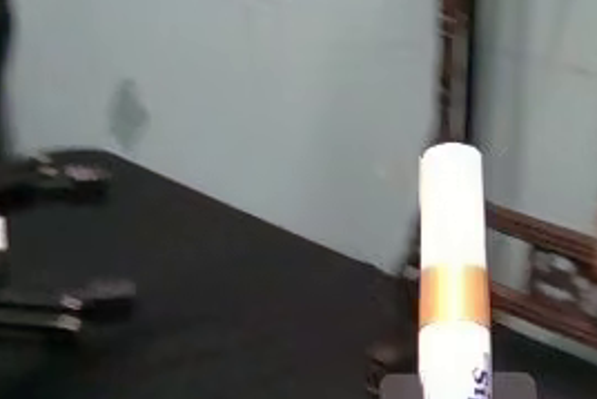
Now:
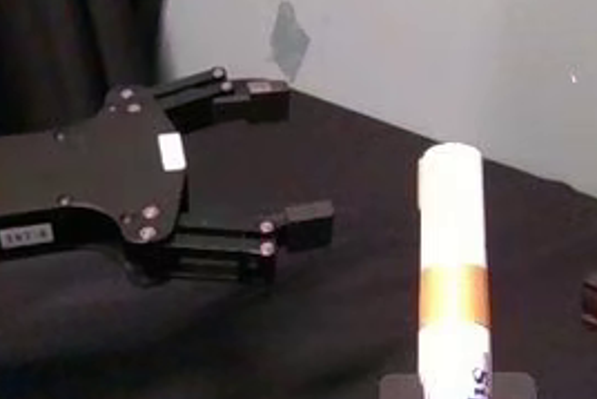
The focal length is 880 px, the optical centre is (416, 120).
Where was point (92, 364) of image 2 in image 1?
out of view
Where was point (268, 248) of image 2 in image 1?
[74, 323]
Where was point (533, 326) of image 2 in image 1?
[324, 396]
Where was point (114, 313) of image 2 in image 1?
out of view
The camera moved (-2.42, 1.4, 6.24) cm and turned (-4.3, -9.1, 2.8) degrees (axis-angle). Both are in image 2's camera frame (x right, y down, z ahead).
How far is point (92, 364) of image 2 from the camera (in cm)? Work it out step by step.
In image 1: out of view, so can't triangulate
Depth ≈ 43.9 cm
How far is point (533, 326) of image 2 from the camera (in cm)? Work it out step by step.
In image 1: (324, 396)
Lens distortion: small
Without the rotation = (324, 396) rotated by (4.3, 9.1, -2.8) degrees = (476, 325)
Parallax in x = 476 - 533 = -57 px
Pixels from centre = 476 - 416 = 60 px
Depth = (focal length * move right - pixels from centre * move ahead) / parallax = (880 * (-2.42) - 60 * 6.24) / (-57) = (-2129.6 - 374.4) / (-57) = -2504 / (-57) = 43.9 cm
